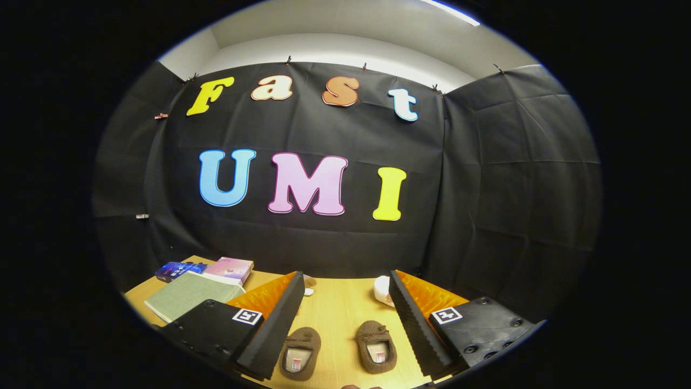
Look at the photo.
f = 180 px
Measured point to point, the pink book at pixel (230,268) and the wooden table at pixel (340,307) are 0.438 meters apart.
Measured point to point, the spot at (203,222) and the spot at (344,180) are 0.806 meters apart.
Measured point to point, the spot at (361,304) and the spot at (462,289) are 0.590 meters apart.
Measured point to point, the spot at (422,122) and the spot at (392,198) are 0.597 meters apart.
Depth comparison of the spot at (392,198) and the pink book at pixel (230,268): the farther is the spot at (392,198).
